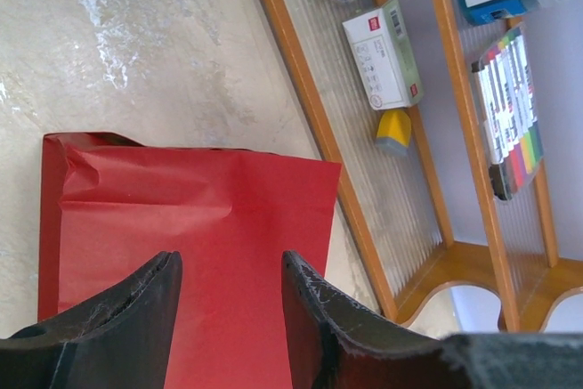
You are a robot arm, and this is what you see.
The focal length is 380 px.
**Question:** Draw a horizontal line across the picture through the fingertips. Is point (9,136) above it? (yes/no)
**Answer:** yes

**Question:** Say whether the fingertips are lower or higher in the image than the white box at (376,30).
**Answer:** lower

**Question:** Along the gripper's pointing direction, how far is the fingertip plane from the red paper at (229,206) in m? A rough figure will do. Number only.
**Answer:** 0.10

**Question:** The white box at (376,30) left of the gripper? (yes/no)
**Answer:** no

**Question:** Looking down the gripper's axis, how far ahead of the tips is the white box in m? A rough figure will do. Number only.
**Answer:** 0.32

